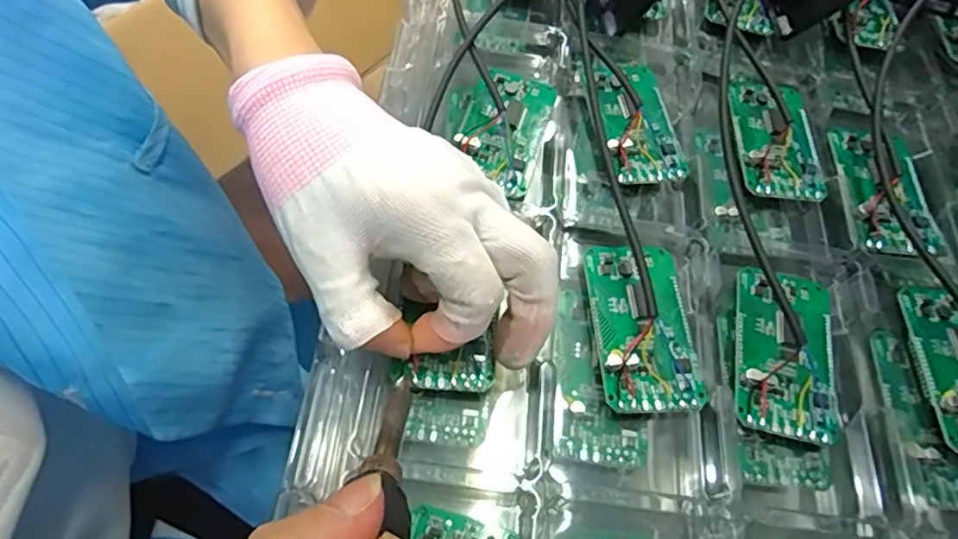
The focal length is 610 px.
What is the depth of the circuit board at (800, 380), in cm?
25.7
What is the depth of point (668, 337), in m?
0.251
